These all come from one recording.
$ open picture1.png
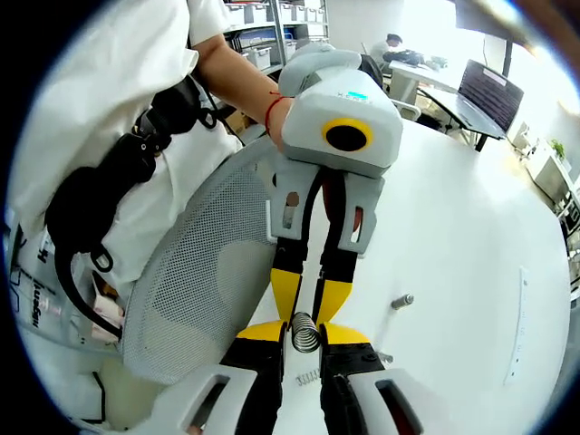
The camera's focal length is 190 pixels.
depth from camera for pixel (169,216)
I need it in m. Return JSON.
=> {"result_m": 0.179}
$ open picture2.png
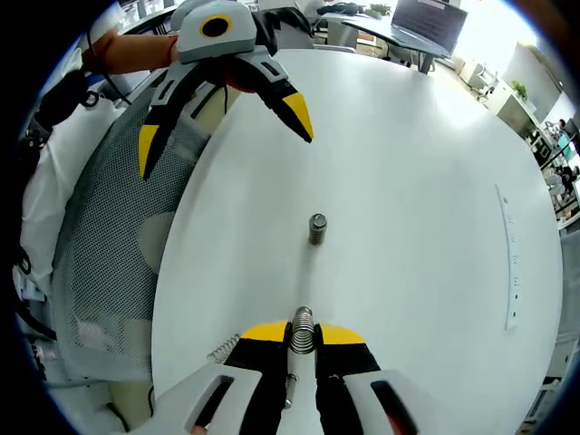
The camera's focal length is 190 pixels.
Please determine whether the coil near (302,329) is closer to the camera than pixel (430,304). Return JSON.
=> {"result": true}
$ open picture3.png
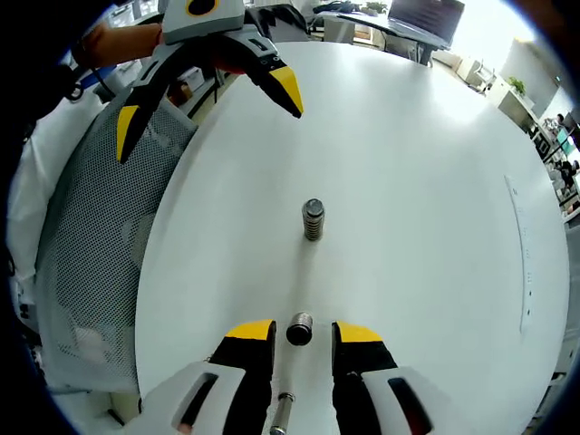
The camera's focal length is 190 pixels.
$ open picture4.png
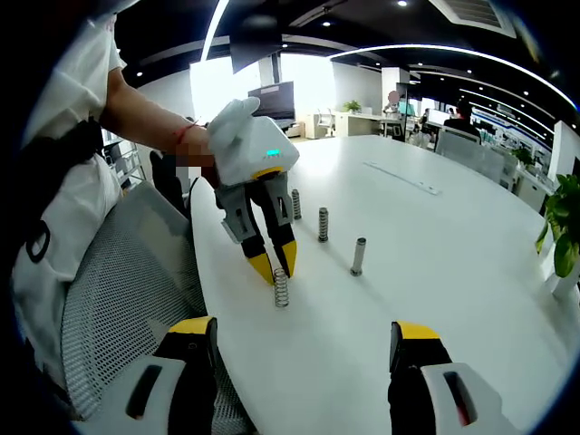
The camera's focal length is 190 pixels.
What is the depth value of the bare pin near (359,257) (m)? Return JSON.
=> {"result_m": 0.230}
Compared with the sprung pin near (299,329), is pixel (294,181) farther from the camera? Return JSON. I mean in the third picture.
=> {"result": true}
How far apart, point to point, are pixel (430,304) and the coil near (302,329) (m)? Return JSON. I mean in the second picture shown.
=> {"result_m": 0.183}
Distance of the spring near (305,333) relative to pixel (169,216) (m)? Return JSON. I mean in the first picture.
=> {"result_m": 0.183}
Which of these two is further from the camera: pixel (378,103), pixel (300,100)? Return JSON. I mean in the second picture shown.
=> {"result": "pixel (378,103)"}
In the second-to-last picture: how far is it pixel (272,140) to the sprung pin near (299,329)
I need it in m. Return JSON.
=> {"result_m": 0.211}
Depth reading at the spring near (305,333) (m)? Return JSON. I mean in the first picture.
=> {"result_m": 0.100}
